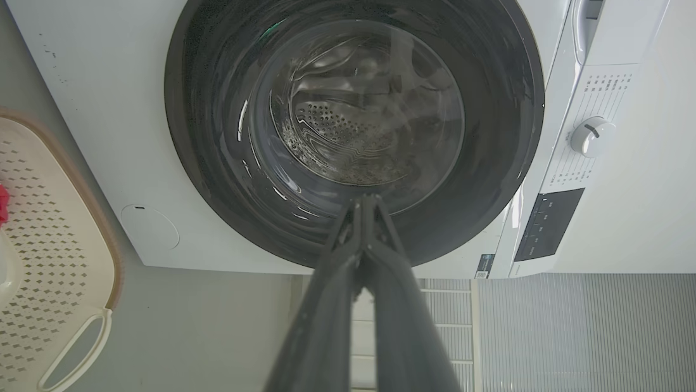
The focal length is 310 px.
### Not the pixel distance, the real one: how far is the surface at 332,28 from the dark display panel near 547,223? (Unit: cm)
46.8 cm

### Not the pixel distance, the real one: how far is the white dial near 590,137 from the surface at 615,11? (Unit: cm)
16.0 cm

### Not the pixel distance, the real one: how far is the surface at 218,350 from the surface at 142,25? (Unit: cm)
97.3 cm

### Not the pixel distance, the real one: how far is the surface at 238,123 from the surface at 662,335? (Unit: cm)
149.2 cm

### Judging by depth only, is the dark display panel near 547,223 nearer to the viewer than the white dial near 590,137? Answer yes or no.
no

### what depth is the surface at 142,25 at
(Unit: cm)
39.4 cm

